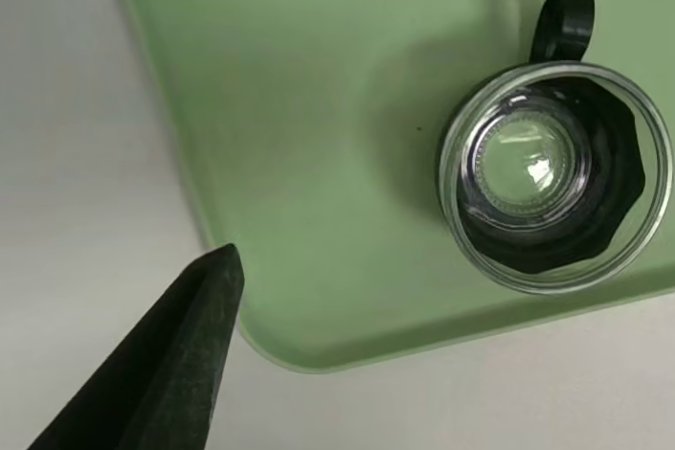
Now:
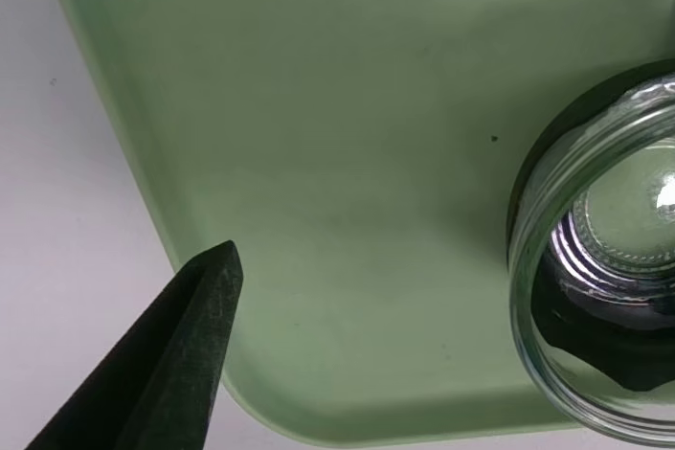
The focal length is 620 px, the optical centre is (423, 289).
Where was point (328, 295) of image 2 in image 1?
[316, 251]
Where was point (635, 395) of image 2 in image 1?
[531, 276]
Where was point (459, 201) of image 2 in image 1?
[401, 172]
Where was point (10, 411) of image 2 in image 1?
[55, 386]
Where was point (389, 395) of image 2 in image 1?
[363, 329]
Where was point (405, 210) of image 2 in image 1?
[366, 182]
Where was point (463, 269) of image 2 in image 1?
[409, 221]
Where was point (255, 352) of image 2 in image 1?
[262, 304]
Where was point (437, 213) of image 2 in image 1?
[387, 182]
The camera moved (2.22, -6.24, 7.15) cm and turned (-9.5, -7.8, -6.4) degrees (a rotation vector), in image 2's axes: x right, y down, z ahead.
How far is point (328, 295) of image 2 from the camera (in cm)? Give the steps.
Same point in image 1: (316, 251)
Lens distortion: small
Corrected for the turn = (316, 251) rotated by (9.5, 7.8, 6.4) degrees = (411, 140)
Disparity in y = 140 - 295 = -155 px
Pixels from centre = 140 - 289 = -149 px
Depth = (focal length * move down - pixels from centre * move ahead) / disparity = (620 * (-6.24) - (-149) * 7.15) / (-155) = (-3868.8 - (-1065.35)) / (-155) = -2803.45 / (-155) = 18.1 cm
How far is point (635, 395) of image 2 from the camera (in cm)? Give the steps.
Same point in image 1: (531, 276)
Lens distortion: small
Corrected for the turn = (531, 276) rotated by (9.5, 7.8, 6.4) degrees = (630, 187)
Disparity in y = 187 - 395 = -208 px
Pixels from centre = 187 - 289 = -102 px
Depth = (focal length * move down - pixels from centre * move ahead) / disparity = (620 * (-6.24) - (-102) * 7.15) / (-208) = (-3868.8 - (-729.3)) / (-208) = -3139.5 / (-208) = 15.1 cm
